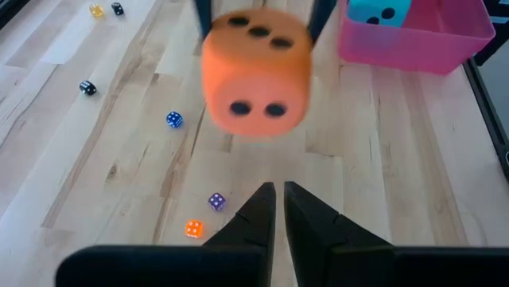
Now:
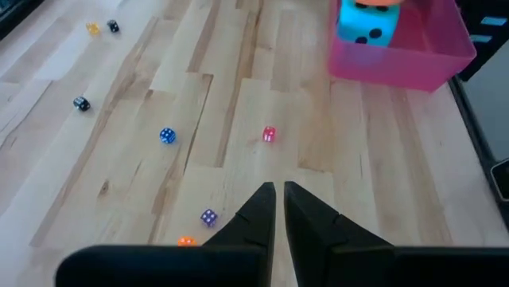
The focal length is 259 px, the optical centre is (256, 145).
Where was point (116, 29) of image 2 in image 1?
[120, 12]
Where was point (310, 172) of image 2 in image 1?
[319, 157]
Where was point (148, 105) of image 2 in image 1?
[154, 89]
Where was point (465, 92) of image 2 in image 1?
[480, 75]
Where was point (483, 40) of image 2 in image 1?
[500, 21]
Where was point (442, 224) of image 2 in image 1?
[453, 209]
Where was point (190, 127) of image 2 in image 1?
[197, 112]
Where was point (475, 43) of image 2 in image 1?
[493, 23]
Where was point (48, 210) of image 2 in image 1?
[57, 193]
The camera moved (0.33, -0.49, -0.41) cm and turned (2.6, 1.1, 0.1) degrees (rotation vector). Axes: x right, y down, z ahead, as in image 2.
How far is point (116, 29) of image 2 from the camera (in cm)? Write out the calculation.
Match in image 1: (120, 12)
Lens distortion: small
Corrected for the turn = (120, 12) rotated by (-2.6, -1.1, -0.1) degrees = (116, 25)
Disparity in y = 25 − 29 = -4 px, too small to triangulate
Estimated depth ≈ 44.0 cm
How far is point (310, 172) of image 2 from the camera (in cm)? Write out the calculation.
Match in image 1: (319, 157)
Lens distortion: small
Corrected for the turn = (319, 157) rotated by (-2.6, -1.1, -0.1) degrees = (314, 169)
Disparity in x = 314 − 310 = 4 px, too small to triangulate
Estimated depth ≈ 30.8 cm
